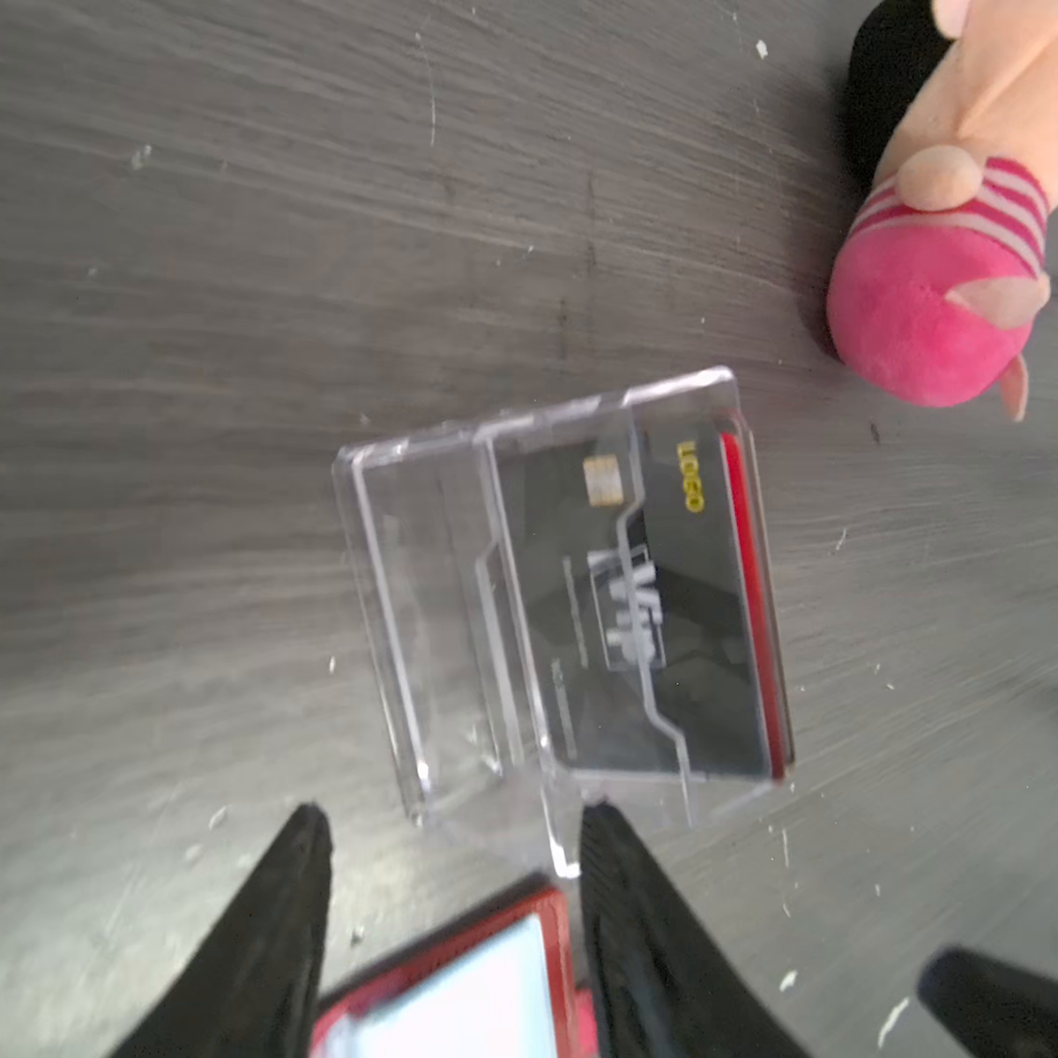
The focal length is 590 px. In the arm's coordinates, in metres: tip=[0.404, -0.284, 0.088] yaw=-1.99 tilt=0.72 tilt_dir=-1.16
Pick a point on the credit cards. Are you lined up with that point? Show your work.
Credit cards: at (673, 587)
Spot straight below the gripper: (296, 729)
Offset right in the picture ≈ 0.076 m
Offset up in the picture ≈ 0.035 m
Picture right, in the arm's axes = (cos(yaw), sin(yaw)) = (cos(-1.99), sin(-1.99)) = (-0.407, -0.913)
Picture up, in the arm's axes = (-sin(yaw), cos(yaw)) = (0.913, -0.407)
Move = offset right · picture right + offset up · picture up = 0.076 · (-0.407, -0.913) + 0.035 · (0.913, -0.407) = (0.001, -0.084) m
Target = tip + move = (0.404, -0.284) + (0.001, -0.084) = (0.405, -0.368) m
Length of the move = √(0.001² + (-0.084)²) = 0.084 m
Lined up (within 0.02 m)? 0.084 ≥ 0.02, so no
